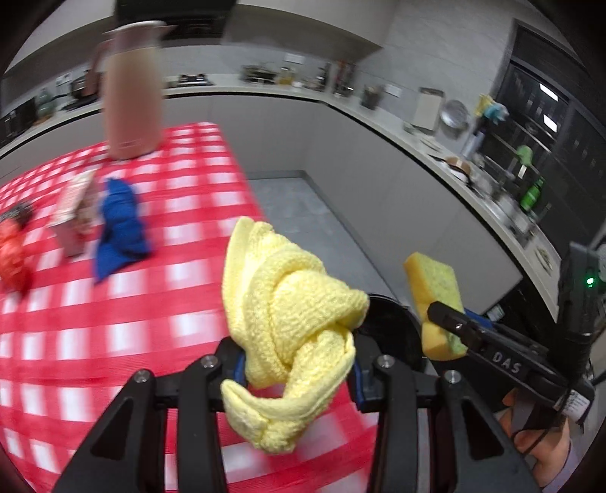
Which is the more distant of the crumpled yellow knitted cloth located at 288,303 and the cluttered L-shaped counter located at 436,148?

The cluttered L-shaped counter.

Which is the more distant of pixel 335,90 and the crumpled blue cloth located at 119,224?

Pixel 335,90.

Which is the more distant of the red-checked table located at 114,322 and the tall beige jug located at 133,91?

The tall beige jug.

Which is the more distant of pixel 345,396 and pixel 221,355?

Pixel 345,396.

